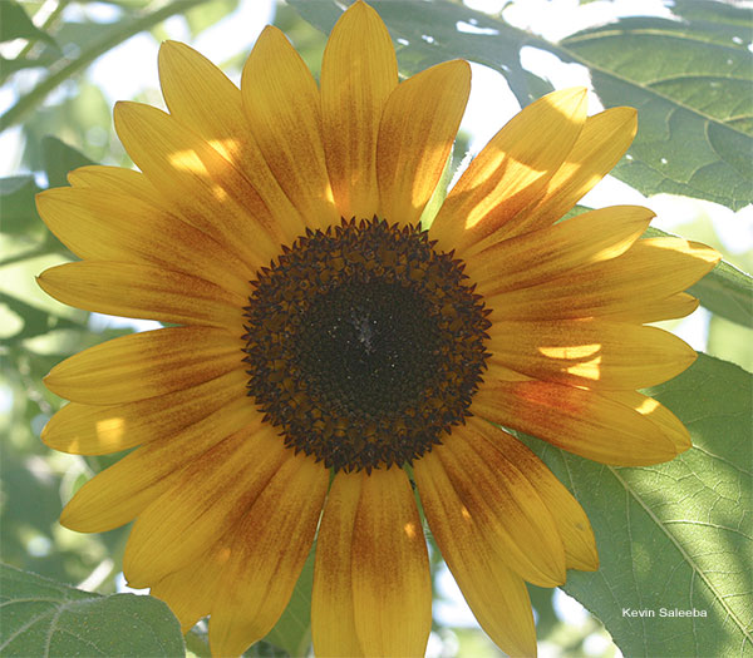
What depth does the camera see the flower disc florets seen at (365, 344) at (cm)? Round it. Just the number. 35
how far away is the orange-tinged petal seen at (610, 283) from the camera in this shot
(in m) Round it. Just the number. 0.32
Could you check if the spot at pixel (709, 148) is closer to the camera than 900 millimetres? Yes.
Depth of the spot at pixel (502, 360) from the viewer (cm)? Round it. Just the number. 34
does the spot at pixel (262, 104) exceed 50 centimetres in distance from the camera No.
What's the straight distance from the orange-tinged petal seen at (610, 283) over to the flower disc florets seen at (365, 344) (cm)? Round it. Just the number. 7
